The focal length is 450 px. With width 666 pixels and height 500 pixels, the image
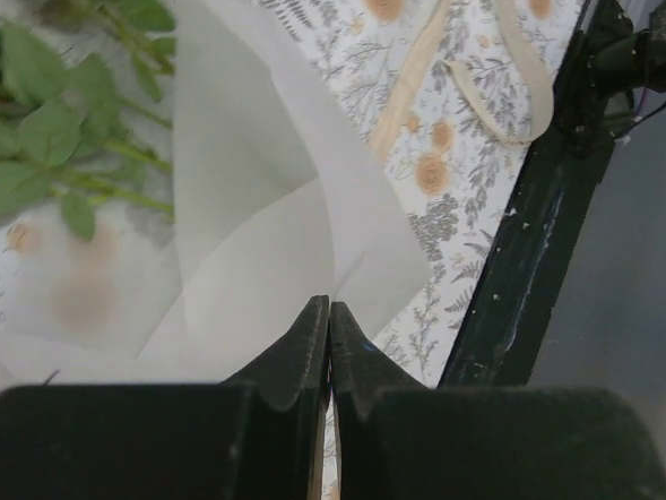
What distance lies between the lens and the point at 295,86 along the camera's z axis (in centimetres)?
37.4

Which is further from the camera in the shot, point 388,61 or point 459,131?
point 459,131

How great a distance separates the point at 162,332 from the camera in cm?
33.2

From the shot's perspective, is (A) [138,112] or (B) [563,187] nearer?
(A) [138,112]

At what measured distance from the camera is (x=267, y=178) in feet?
1.199

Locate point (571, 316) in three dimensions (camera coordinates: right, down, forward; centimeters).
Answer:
(30.2, 8.4, 55.6)

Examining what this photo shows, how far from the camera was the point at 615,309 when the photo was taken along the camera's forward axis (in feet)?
1.973

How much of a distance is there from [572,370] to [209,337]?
465 mm

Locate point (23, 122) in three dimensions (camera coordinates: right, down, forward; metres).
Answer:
(-0.172, -0.071, 0.244)

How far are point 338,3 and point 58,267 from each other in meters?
0.312

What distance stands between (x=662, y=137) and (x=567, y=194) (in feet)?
0.768

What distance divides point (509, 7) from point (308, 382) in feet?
1.767

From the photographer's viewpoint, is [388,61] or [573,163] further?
[573,163]

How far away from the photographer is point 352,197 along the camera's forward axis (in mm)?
403

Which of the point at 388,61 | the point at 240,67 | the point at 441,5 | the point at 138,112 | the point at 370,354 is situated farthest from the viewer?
the point at 441,5

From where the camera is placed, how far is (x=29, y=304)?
29.3 cm

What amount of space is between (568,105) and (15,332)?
59.5cm

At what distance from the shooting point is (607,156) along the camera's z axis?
578 mm

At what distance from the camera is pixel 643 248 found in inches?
24.77

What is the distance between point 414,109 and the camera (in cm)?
43.2

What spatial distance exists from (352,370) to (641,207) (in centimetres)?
69.5

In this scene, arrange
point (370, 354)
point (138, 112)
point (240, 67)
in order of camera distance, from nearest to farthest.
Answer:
point (370, 354)
point (138, 112)
point (240, 67)

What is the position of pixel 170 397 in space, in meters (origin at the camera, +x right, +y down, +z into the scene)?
(-0.012, 0.011, 0.033)
